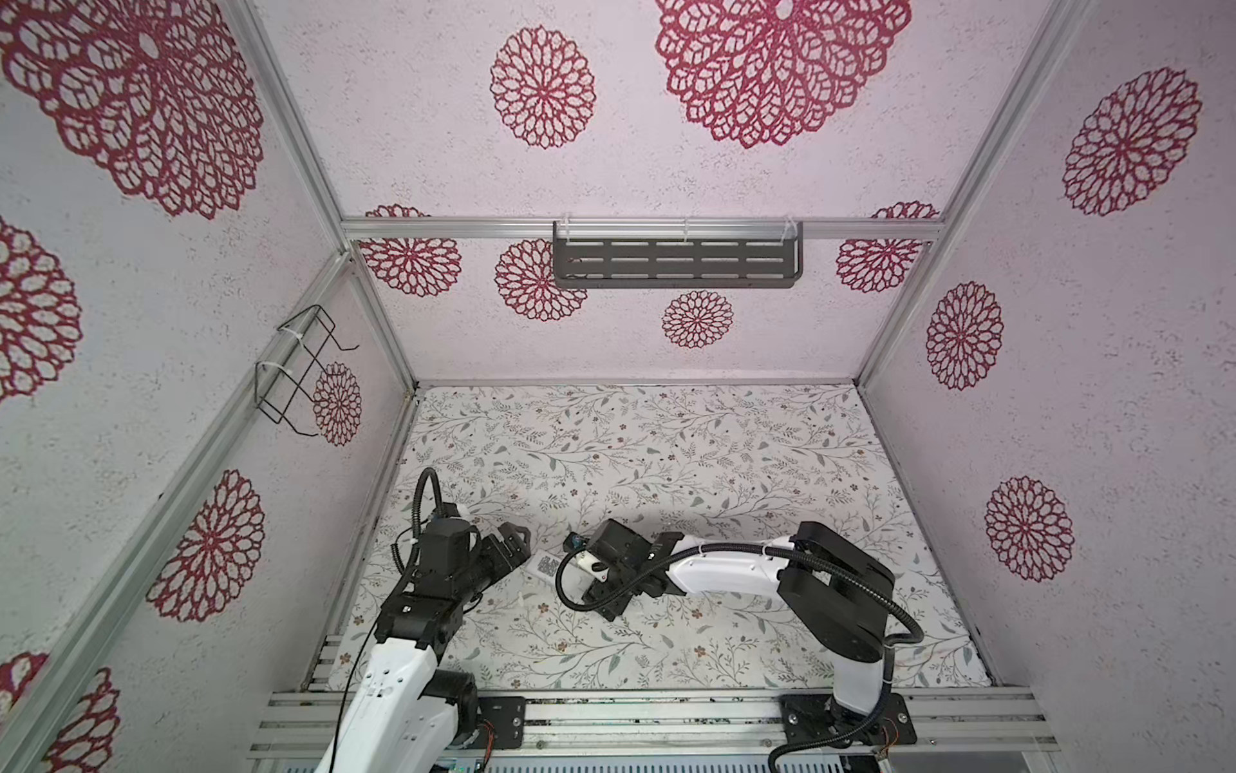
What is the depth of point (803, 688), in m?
0.791
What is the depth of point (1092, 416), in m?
0.685
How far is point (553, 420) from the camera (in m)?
1.159
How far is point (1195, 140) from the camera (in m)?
0.565
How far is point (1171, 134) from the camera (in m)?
0.584
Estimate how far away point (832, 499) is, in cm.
101.5
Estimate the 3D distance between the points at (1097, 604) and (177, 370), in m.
1.285
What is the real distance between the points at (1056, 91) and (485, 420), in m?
1.191
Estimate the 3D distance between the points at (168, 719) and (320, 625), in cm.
29.6
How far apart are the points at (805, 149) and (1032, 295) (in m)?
0.449
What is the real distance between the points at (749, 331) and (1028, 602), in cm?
73.7
